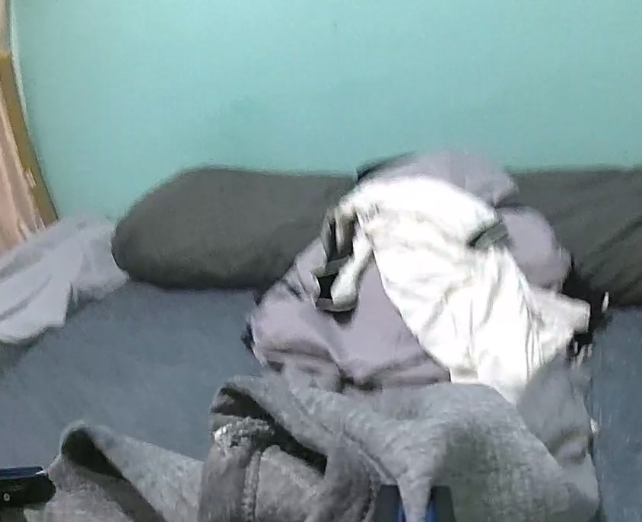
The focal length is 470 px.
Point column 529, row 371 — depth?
53.4 cm

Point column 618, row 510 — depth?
35.9 cm

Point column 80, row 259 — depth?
128.1 cm

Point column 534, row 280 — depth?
63.6 cm

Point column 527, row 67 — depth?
92.4 cm

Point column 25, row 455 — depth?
65.1 cm

